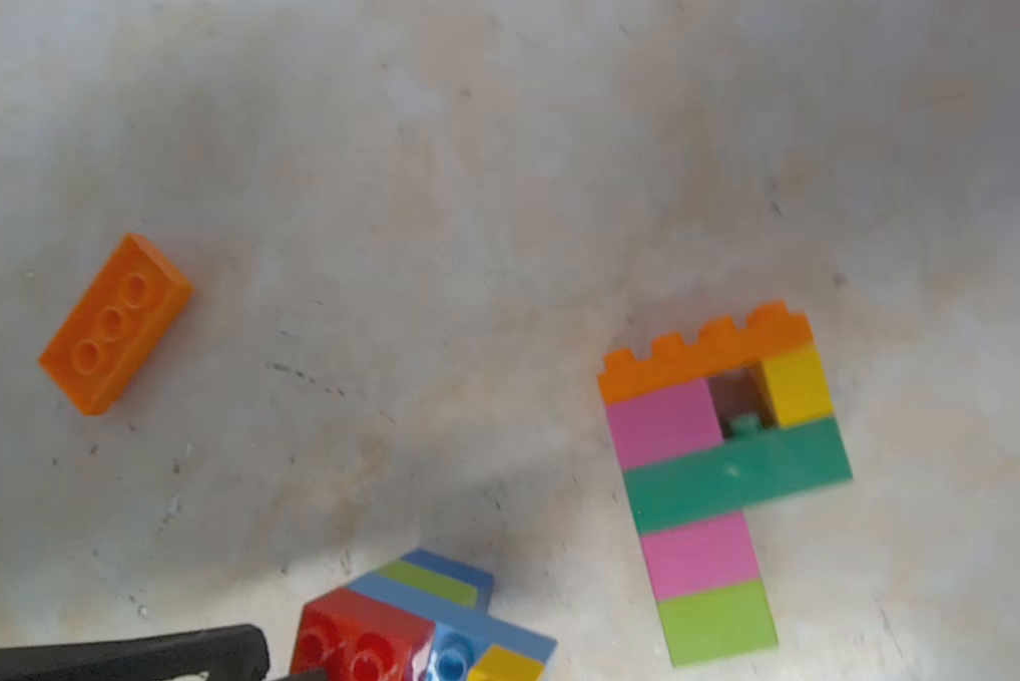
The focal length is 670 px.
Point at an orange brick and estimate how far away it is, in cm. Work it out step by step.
Pixel: (138, 293)
Opposite edges: (66, 393), (164, 258)
Apparent size = sqrt((164 - 66)^2 + (393 - 258)^2) = 167 px
Real size: about 6.6 cm
Depth = focal length * real size / apparent size = 670 * 6.6 / 167 = 26.5 cm
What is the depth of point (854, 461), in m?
0.22
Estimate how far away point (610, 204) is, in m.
0.24
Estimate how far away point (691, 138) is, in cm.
23.5
